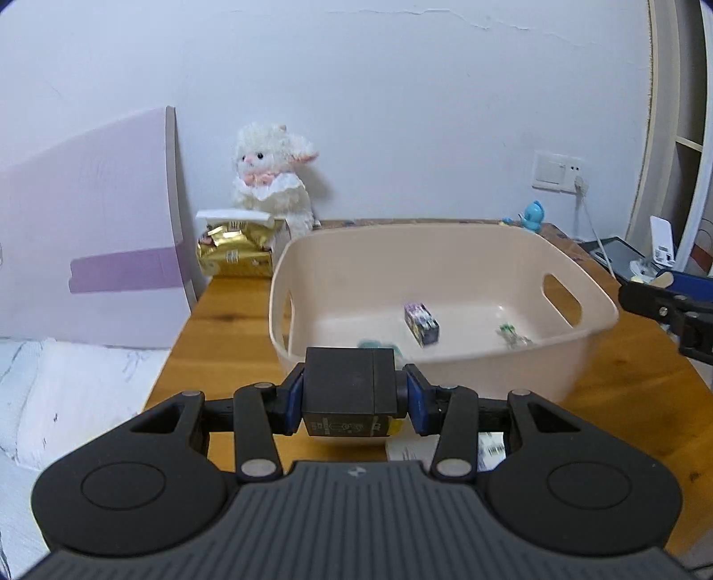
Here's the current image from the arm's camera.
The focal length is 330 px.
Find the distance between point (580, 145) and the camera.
around 61.6 centimeters
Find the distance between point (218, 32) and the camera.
around 46.3 centimeters
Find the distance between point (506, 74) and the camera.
around 53.6 centimeters
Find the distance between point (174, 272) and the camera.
around 62.7 centimeters
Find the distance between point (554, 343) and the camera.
around 20.2 centimeters
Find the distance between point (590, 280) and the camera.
around 27.2 centimeters
